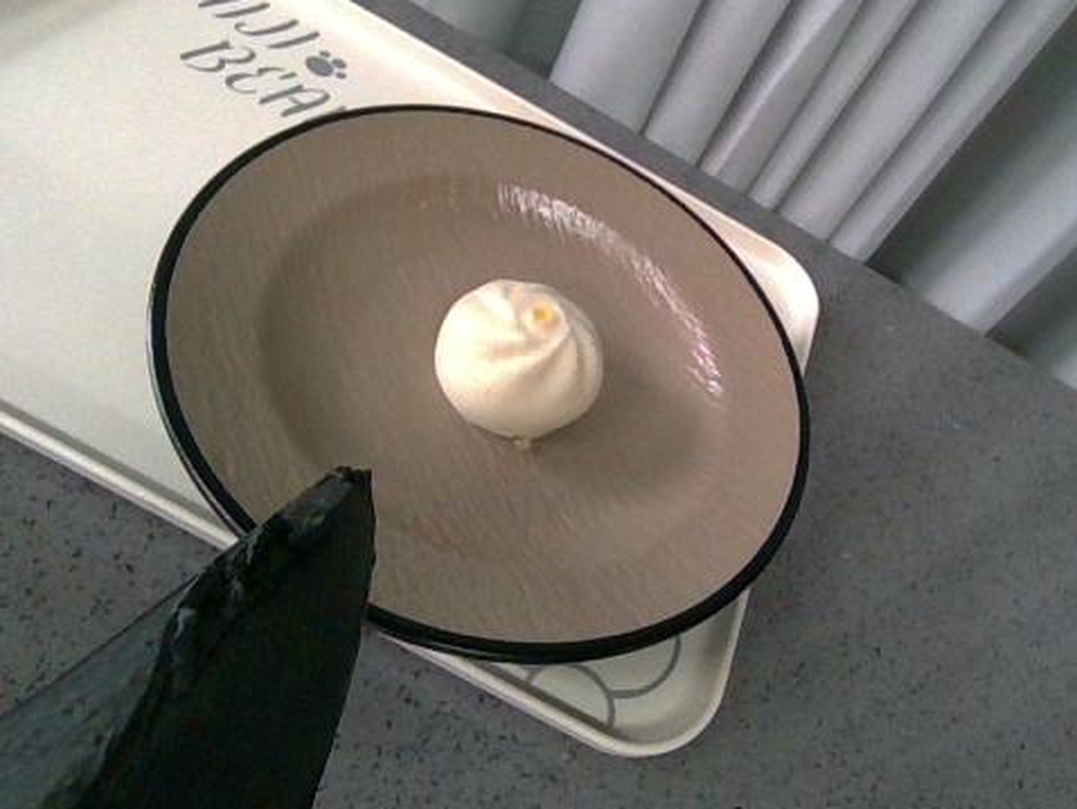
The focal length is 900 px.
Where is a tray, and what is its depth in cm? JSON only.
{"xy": [100, 75], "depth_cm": 38.4}
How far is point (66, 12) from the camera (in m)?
0.40
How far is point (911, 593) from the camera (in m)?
0.38
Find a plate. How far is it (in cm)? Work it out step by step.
Location: (316, 267)
Endpoints: (203, 189), (759, 571)
Apparent size = √((759 - 203)² + (571 - 189)²) = 675 px
Physical size ≈ 21.9 cm
Depth = focal length × physical size / apparent size = 900 × 21.9 / 675 = 29.2 cm
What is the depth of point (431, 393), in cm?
31.0
